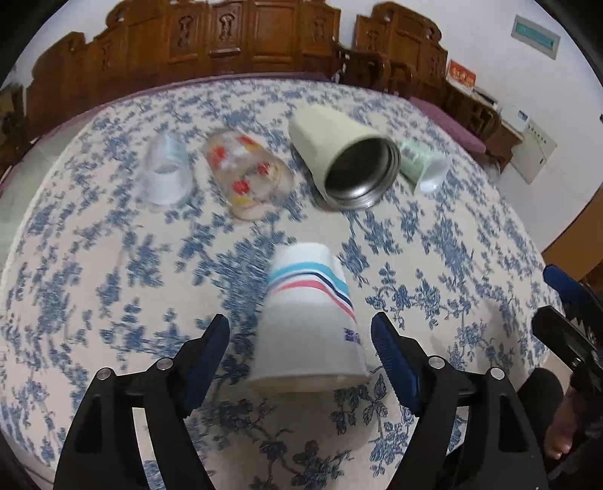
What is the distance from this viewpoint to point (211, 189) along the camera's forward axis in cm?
23.8

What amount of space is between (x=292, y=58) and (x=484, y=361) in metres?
1.378

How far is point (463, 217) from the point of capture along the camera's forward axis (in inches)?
11.17

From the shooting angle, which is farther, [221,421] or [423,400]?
[221,421]

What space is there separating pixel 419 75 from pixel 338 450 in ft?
5.725

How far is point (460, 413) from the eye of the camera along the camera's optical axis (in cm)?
13.7

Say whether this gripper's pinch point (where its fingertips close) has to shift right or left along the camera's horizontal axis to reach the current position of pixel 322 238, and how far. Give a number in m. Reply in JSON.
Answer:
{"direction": "right", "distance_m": 0.021}

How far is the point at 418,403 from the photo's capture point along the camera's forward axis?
6.1 centimetres

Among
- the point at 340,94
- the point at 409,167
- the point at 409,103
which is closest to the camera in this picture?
the point at 409,167

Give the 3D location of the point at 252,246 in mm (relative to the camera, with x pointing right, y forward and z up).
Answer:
(-44, 205, 9)

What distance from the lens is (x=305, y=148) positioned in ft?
0.747

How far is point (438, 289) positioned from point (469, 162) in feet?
1.404

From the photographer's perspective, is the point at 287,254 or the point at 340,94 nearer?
the point at 287,254

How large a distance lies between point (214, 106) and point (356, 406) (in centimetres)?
51.5

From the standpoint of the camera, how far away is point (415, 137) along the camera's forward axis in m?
0.415

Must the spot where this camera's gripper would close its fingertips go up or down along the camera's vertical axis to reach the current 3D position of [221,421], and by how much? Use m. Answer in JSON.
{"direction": "down", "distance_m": 0.079}

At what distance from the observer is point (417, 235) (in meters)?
0.243

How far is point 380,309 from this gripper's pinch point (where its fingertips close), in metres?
0.090

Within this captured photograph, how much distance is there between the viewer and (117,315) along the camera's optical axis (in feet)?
0.485

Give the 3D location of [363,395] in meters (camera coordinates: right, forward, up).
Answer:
(0.046, 0.147, -0.104)

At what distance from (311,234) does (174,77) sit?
1.262 metres

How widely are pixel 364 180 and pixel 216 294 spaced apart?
0.199 metres

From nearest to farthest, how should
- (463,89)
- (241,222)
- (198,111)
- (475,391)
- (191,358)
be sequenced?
(475,391) → (191,358) → (241,222) → (198,111) → (463,89)

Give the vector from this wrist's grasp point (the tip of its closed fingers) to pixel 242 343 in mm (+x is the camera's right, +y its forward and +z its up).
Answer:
(-43, 28, -29)

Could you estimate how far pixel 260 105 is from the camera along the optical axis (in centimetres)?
38.7

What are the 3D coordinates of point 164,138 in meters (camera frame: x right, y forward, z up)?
(-0.151, 0.200, 0.130)

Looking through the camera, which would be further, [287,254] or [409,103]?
[409,103]
